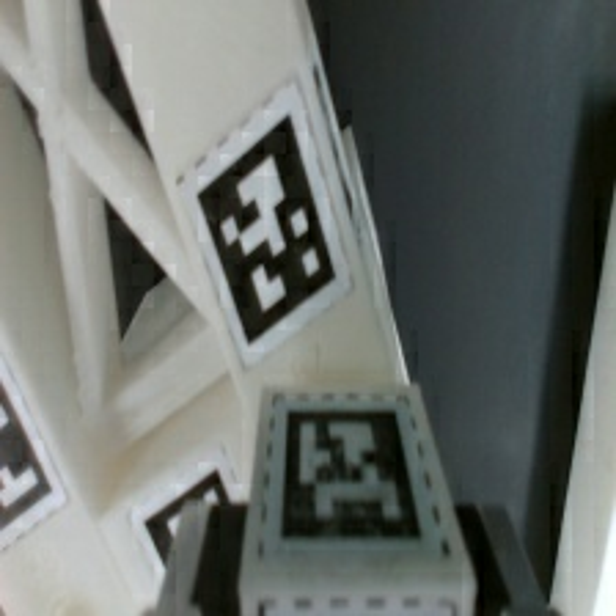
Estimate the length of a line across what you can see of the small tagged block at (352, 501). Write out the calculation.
Physical span ≈ 3.1 cm
Edge pixels: (251, 501), (449, 501)
Span in pixels = 449 - 251 = 198 px
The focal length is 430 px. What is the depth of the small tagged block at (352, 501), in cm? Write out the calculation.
Distance from the camera = focal length * physical span / span in pixels = 430 * 3.1 / 198 = 6.7 cm
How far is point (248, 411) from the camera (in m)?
0.104
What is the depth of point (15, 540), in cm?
10.9
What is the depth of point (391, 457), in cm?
7.5
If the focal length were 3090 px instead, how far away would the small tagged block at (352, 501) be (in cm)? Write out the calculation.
Distance from the camera = focal length * physical span / span in pixels = 3090 * 3.1 / 198 = 48.4 cm
